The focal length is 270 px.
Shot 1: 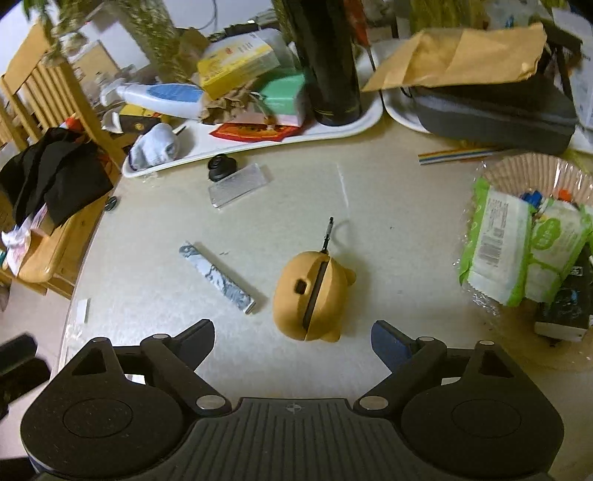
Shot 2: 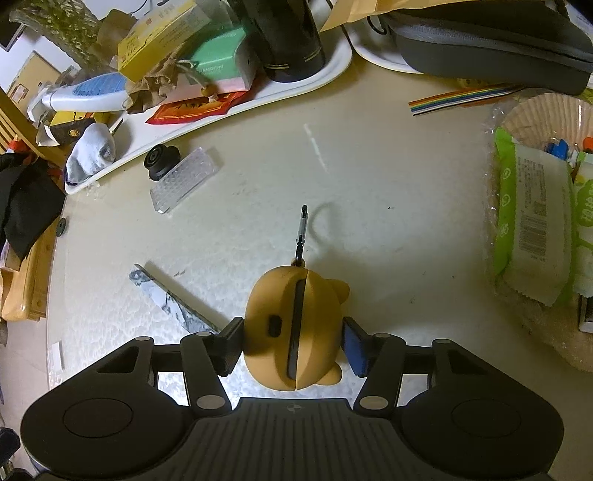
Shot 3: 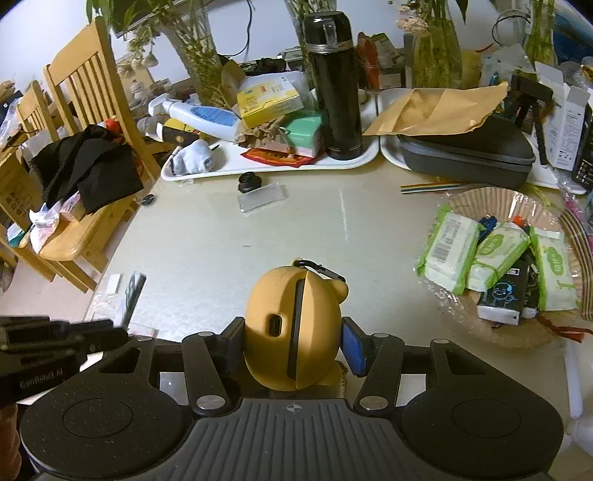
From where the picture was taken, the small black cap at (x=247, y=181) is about 0.43 m away.
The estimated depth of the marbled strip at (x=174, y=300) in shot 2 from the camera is 0.20 m.
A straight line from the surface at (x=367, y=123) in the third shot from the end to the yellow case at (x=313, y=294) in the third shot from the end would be 0.22 m long.
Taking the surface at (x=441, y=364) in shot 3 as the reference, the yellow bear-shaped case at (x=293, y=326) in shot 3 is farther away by 0.05 m.
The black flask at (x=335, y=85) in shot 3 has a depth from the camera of 0.33 m.
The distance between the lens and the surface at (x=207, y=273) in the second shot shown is 0.21 m.
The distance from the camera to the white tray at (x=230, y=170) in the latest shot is 0.46 m.
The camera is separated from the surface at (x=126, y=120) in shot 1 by 0.39 m.
